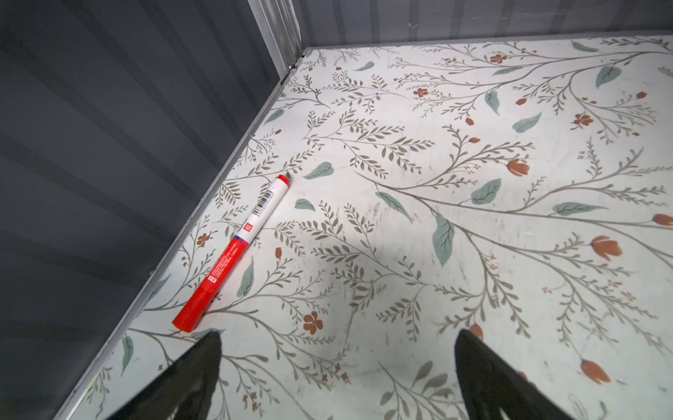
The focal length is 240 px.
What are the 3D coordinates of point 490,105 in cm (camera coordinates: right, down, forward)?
(15.2, -9.8, 23.4)

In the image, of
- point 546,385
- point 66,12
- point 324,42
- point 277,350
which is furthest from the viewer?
point 324,42

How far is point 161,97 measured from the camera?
26.5cm

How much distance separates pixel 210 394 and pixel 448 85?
310 mm

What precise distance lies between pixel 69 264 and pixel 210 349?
239 mm

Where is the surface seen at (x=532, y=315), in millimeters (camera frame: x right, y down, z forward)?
(121, 61, 146)

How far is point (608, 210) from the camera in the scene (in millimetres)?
164

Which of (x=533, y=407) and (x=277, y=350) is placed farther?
(x=277, y=350)

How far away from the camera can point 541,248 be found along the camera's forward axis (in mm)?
162

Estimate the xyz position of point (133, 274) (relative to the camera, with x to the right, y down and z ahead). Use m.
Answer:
(-0.231, 0.067, 0.266)

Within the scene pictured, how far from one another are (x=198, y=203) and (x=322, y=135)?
0.197 metres

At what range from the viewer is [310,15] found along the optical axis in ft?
1.248

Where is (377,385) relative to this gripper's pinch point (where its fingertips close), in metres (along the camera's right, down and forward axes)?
(0.026, 0.051, 0.052)

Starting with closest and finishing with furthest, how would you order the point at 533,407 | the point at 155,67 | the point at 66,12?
the point at 533,407 < the point at 66,12 < the point at 155,67

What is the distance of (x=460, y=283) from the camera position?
16.3 centimetres

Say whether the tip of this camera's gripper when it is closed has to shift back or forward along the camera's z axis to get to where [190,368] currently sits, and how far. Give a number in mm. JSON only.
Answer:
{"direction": "back", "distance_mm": 18}

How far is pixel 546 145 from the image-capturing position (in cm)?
19.9

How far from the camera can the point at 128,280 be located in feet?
0.865

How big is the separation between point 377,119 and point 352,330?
7.86 inches

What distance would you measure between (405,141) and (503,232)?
4.52 inches

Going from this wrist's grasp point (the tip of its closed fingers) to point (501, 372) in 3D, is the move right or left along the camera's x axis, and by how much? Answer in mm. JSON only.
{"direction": "right", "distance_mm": 49}

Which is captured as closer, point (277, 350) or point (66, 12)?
point (277, 350)

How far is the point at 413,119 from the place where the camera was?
249mm

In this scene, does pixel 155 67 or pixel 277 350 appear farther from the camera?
pixel 155 67

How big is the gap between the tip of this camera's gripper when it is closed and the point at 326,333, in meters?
0.079

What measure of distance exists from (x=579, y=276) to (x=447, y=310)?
0.277 feet

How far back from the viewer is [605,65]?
0.739 ft
